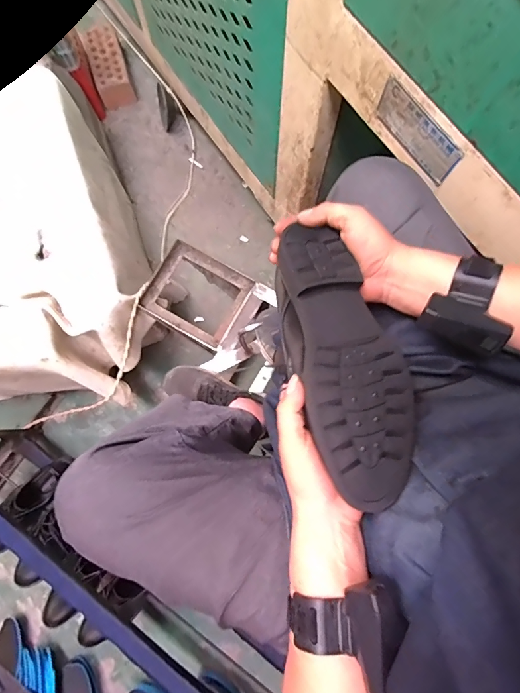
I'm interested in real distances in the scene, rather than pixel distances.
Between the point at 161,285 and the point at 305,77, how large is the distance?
0.516m

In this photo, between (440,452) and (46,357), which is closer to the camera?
(440,452)

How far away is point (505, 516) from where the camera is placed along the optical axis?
184 mm

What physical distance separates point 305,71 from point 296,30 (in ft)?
0.165

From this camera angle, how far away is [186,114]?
3.968ft

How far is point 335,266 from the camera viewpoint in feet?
1.270

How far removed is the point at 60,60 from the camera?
100.4 centimetres

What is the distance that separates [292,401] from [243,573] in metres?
0.167

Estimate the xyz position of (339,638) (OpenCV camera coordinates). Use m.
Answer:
(0.059, 0.216, 0.281)

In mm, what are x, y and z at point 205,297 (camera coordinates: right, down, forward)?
(-165, -147, 1150)

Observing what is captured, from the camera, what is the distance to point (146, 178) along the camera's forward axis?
1.226m

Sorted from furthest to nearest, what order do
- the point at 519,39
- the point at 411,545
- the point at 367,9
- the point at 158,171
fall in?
the point at 158,171 > the point at 367,9 > the point at 519,39 > the point at 411,545

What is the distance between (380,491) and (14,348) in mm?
758

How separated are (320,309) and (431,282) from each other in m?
0.107

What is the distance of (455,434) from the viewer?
0.334m

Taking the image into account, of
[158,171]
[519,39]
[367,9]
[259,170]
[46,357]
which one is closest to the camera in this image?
[519,39]

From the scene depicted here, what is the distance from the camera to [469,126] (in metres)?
0.398

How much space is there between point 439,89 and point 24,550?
2.969ft

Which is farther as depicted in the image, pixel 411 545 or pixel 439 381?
pixel 439 381

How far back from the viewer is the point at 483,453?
11.81 inches

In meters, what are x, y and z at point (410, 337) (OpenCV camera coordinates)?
(0.160, -0.010, 0.406)

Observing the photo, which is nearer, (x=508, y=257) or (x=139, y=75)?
(x=508, y=257)

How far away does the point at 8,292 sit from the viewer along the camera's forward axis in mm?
795
